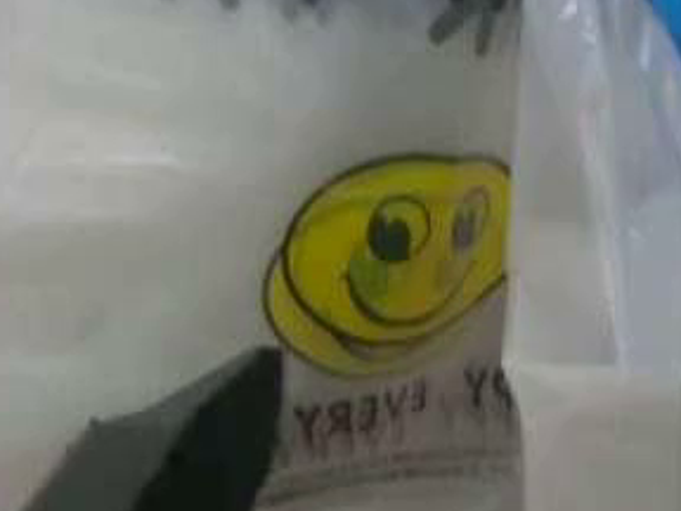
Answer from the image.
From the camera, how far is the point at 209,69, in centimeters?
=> 24.4 centimeters
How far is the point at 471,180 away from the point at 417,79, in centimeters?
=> 3.8 centimeters
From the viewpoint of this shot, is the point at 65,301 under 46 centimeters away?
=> yes
